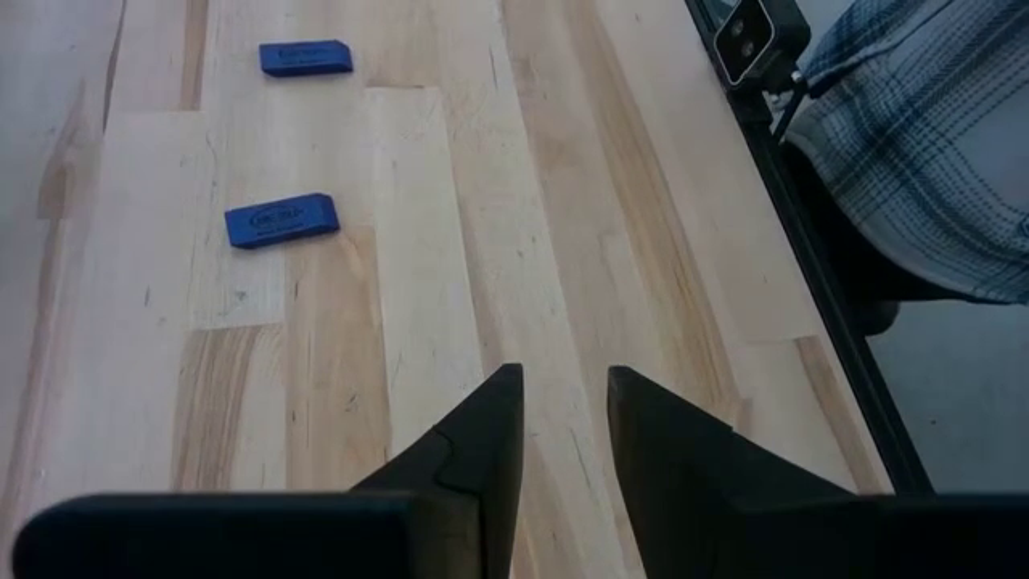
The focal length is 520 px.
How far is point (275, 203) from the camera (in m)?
0.251
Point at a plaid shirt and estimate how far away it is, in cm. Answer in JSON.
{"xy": [949, 145], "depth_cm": 28.2}
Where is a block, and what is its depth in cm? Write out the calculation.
Location: (283, 217)
Edge pixels: (226, 232), (335, 210)
Apparent size = √((335 − 226)² + (232 − 210)²) = 111 px
Real size ≈ 5.0 cm
Distance from the camera = focal length × real size ÷ apparent size = 520 × 5.0 ÷ 111 = 23.4 cm
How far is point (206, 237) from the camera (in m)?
0.245
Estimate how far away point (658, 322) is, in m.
0.264
